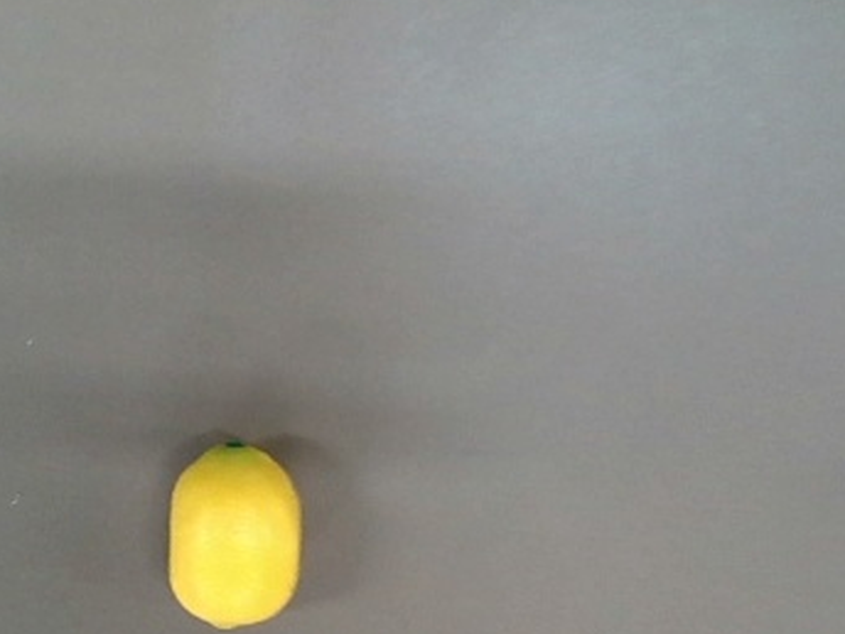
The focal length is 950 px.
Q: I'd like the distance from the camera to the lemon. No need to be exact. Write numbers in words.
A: forty-one centimetres
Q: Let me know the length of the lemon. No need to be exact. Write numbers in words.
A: eight centimetres
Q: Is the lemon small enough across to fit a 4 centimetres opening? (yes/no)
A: no
